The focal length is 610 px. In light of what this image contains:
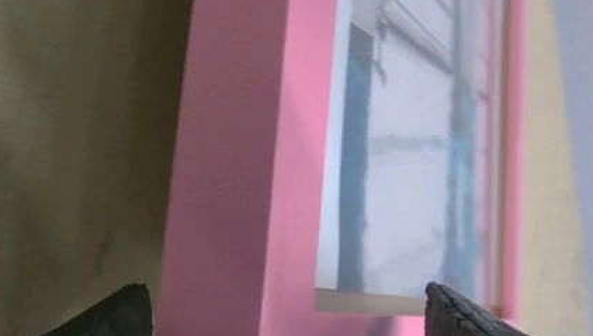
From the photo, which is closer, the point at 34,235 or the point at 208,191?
the point at 208,191

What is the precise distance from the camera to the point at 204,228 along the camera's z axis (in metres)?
0.114

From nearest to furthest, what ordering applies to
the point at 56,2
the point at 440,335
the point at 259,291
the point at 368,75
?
1. the point at 259,291
2. the point at 440,335
3. the point at 56,2
4. the point at 368,75

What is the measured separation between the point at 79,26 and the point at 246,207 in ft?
0.254

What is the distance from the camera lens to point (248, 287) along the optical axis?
10.8cm

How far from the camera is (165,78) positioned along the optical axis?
0.589 feet

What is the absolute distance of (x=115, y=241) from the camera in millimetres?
164

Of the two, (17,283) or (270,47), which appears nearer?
(270,47)

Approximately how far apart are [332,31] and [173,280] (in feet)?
0.204

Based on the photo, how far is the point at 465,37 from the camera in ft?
0.972

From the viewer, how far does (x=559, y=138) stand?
0.634 metres

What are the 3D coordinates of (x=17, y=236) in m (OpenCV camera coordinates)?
(-0.065, 0.016, 0.141)

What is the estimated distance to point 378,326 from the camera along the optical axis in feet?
0.484

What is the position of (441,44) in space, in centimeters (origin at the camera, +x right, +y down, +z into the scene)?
(6.1, -5.1, 25.7)

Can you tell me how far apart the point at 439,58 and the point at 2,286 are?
18.3 centimetres

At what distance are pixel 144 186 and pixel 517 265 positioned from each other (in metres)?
0.391

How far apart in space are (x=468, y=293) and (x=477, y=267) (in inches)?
0.94

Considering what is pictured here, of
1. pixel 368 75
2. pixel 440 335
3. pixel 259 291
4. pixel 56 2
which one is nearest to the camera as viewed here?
pixel 259 291

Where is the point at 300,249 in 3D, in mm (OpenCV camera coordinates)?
(1, 16, 118)

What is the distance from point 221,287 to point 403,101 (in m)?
0.119

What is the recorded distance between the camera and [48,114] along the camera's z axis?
148mm

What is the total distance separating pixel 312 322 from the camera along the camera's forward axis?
121 millimetres

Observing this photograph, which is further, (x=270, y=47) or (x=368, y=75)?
(x=368, y=75)
